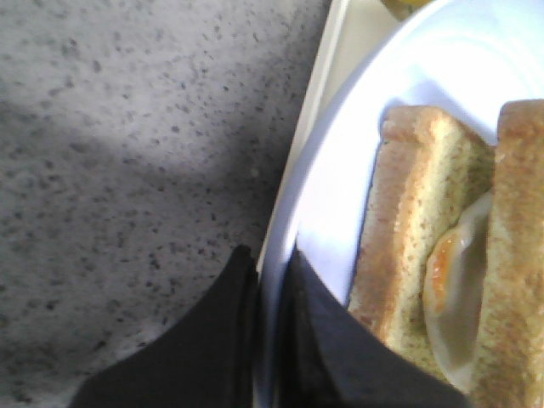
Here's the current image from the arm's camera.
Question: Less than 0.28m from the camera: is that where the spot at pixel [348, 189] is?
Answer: yes

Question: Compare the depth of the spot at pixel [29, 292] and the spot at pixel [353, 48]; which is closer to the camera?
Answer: It looks like the spot at pixel [29, 292] is nearer.

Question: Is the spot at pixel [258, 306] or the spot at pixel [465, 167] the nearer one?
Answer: The spot at pixel [258, 306], by the look of it.

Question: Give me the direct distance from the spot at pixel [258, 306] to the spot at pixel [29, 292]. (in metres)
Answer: About 0.068m apart.

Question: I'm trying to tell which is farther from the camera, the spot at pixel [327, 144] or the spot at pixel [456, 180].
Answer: the spot at pixel [456, 180]

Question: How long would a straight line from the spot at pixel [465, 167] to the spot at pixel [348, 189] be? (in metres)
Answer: About 0.048m apart.

